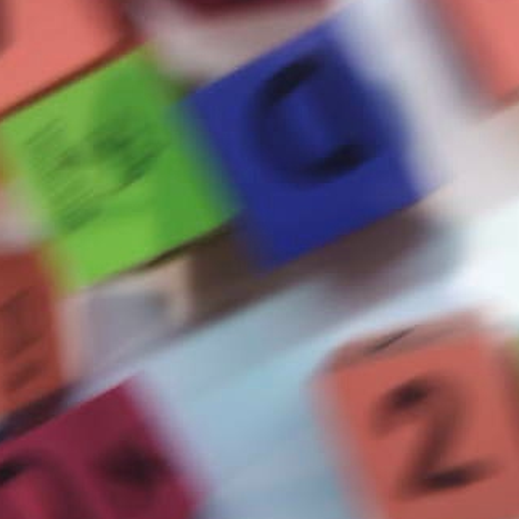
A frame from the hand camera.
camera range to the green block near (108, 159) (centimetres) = 19
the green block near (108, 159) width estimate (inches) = 2
